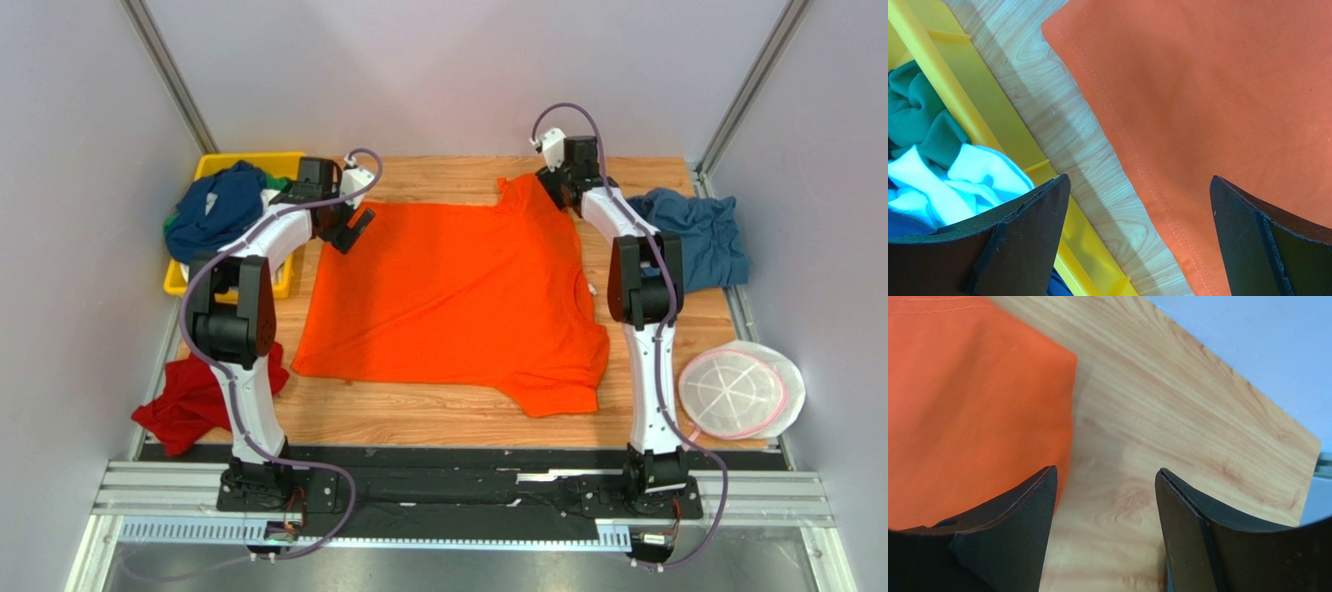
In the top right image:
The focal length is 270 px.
[request] Does reaching the white t-shirt located at <955, 185> mean moving the hand left or right? Format: JSON
[reply] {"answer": "left"}
[request] Relative to the gripper, how far over to the left or right is the green t-shirt located at <911, 117>? Report lengths in m. Format: JSON Count left as positive.
[reply] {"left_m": 0.147}
[request] How far are the gripper fingertips from the yellow tray located at <967, 105>? Report lengths in m. Format: JSON
[reply] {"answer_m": 0.133}
[request] Robot self-check: advance 0.031 metres in gripper direction; still short of the white t-shirt located at <955, 185>? Format: JSON
[reply] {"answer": false}
